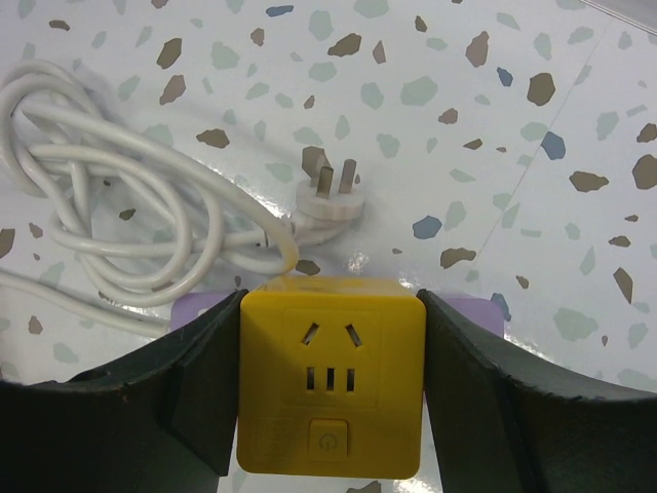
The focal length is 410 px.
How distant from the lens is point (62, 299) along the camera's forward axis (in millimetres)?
231

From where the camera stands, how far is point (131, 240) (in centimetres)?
23.2

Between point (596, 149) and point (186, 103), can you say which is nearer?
point (596, 149)

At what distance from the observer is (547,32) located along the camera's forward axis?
0.221 m

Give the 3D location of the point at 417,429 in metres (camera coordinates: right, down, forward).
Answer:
(0.024, 0.052, 0.119)

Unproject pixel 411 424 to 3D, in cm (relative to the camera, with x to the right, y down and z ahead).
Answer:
(2.2, 5.1, 11.9)

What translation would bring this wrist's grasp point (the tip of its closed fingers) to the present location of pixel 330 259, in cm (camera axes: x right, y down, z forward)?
(-0.2, -1.4, 7.3)

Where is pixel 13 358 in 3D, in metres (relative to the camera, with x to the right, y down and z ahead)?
(-0.189, 0.062, 0.233)

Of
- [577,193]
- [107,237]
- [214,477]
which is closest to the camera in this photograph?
[214,477]

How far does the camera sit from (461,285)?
0.707 ft

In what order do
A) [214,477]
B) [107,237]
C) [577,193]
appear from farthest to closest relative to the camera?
1. [107,237]
2. [577,193]
3. [214,477]

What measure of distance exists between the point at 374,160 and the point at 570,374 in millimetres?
169

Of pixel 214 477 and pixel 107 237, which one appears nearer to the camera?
pixel 214 477

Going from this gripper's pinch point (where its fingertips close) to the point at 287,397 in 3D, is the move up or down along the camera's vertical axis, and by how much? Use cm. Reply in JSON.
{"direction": "down", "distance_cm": 2.5}

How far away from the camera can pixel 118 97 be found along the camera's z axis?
240mm

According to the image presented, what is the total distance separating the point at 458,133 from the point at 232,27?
146mm

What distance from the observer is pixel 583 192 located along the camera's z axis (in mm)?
213

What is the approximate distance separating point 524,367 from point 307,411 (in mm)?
65

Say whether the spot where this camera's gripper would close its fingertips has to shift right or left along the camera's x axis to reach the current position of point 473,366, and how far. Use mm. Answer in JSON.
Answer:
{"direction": "right", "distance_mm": 31}

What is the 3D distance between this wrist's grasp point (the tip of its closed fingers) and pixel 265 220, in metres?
0.053

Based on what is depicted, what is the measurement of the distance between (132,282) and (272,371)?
0.102 m

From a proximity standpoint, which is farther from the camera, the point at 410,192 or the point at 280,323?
the point at 410,192

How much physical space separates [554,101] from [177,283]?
219mm

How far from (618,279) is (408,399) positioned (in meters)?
0.158

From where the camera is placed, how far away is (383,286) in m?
0.151

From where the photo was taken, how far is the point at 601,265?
210 mm

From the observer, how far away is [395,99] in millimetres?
226
